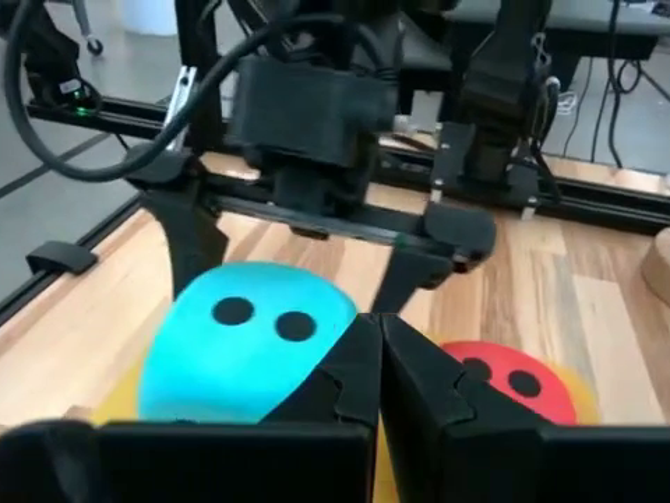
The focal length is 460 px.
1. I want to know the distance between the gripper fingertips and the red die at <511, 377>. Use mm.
Approx. 162 mm
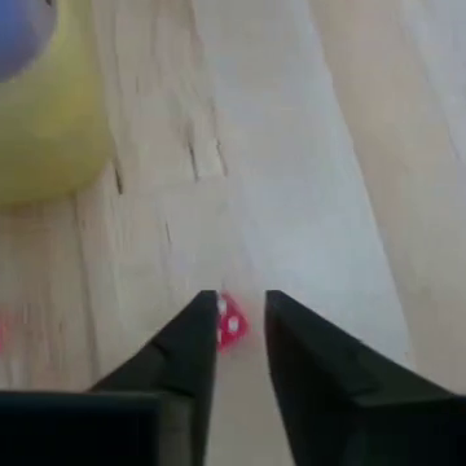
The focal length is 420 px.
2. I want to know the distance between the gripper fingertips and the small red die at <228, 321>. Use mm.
Approx. 20 mm
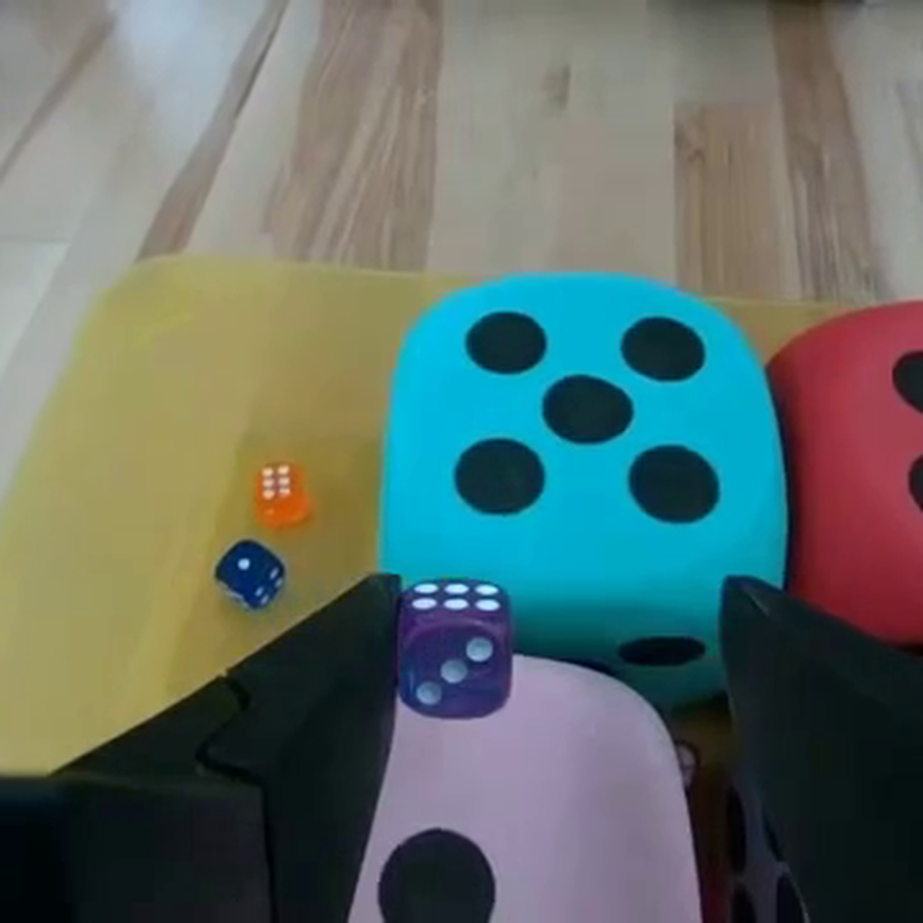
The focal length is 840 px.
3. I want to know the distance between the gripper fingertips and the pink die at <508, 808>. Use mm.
Approx. 38 mm
